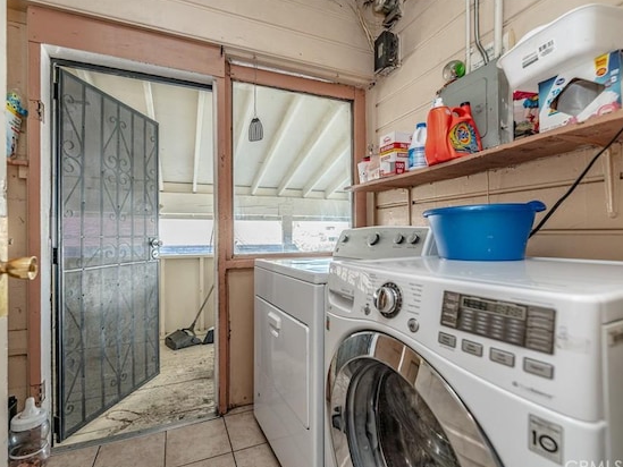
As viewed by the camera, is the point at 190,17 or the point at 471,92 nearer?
the point at 471,92

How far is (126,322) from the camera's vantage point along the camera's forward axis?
7.22 feet

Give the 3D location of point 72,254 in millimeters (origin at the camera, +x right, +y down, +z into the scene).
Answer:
(-1417, 125, 1789)

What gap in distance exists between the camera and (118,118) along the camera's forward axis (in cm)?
212

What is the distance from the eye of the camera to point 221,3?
1836mm

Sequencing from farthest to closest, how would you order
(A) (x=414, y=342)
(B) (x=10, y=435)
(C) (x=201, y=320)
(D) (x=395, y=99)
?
1. (C) (x=201, y=320)
2. (D) (x=395, y=99)
3. (B) (x=10, y=435)
4. (A) (x=414, y=342)

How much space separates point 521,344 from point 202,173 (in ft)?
14.2

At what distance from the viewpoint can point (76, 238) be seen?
1.83m

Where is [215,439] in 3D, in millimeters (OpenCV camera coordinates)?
(-521, 1110, 1645)

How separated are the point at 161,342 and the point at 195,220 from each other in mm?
1827

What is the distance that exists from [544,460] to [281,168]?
214 centimetres

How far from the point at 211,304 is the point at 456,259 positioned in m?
3.44

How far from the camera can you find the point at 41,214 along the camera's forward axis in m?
1.50

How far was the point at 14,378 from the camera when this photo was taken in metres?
1.47

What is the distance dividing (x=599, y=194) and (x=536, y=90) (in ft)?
1.41

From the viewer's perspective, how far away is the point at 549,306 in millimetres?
475

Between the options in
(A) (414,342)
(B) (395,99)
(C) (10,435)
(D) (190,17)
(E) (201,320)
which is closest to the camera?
(A) (414,342)

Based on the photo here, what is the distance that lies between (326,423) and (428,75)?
1.86 meters

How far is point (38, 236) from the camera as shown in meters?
1.49

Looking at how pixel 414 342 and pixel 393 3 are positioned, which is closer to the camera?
pixel 414 342

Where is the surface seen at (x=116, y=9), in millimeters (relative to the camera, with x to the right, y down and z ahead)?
(-1029, -1179, 1610)

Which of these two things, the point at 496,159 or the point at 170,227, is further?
the point at 170,227

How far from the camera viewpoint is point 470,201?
157 centimetres
